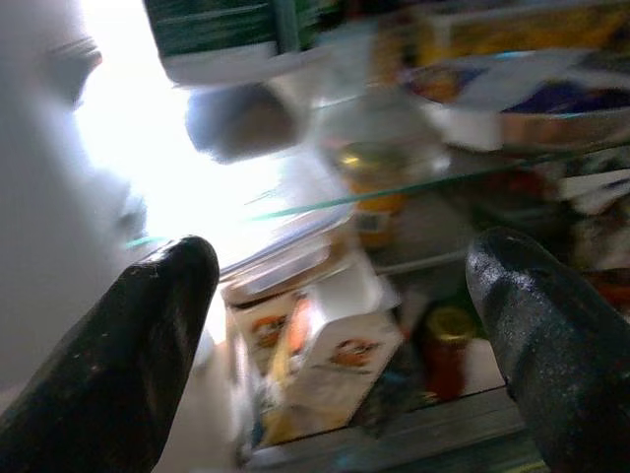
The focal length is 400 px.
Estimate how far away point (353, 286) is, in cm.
32.4
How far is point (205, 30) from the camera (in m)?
0.186
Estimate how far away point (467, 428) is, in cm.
42.9
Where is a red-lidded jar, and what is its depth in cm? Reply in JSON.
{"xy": [449, 329], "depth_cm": 36.4}
